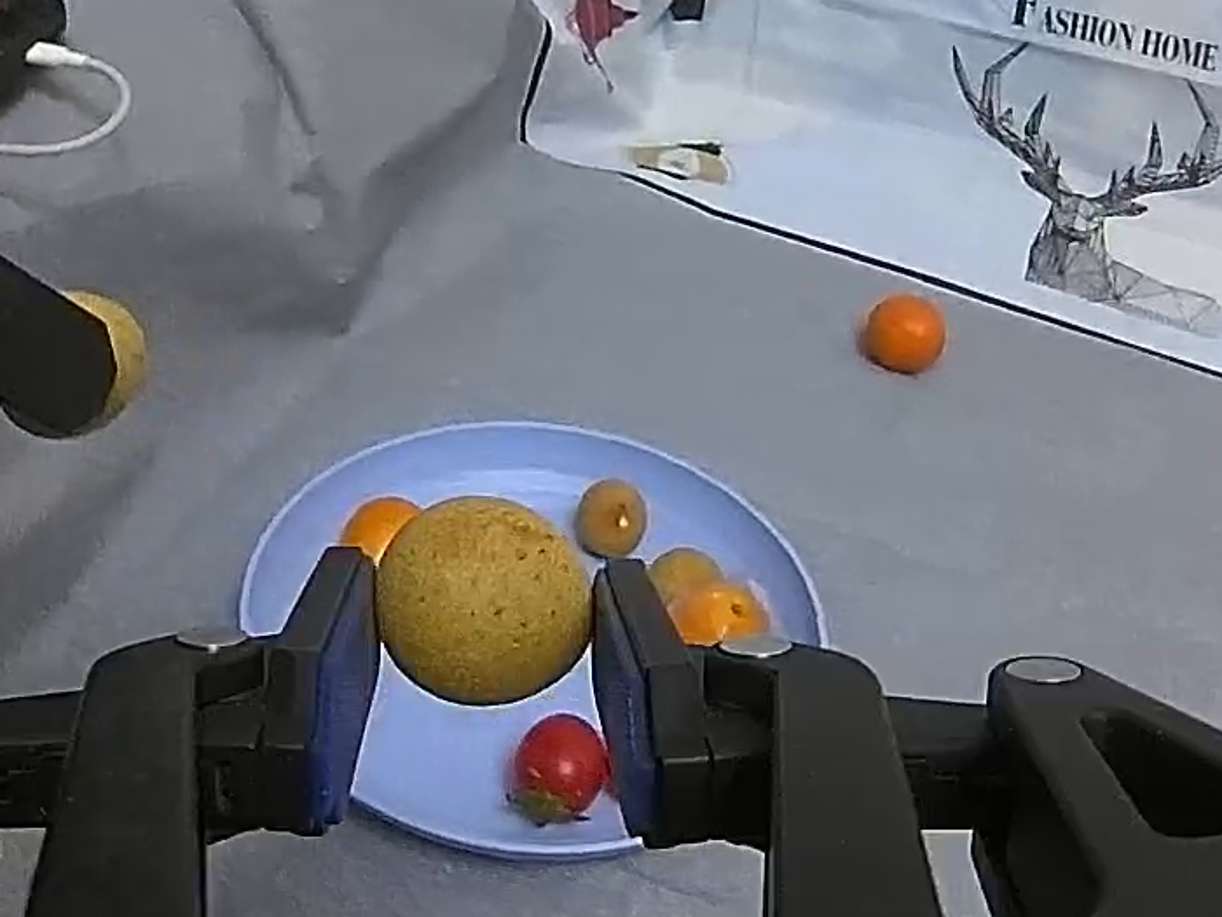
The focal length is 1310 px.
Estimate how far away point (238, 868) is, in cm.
35.6
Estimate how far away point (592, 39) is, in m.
0.741
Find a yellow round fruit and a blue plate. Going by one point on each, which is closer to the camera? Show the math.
Yellow round fruit: at (475, 586), depth ≈ 12.7 cm
Blue plate: at (435, 767), depth ≈ 38.7 cm
Depths: 12.7 < 38.7
Closer: yellow round fruit
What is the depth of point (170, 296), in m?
0.491
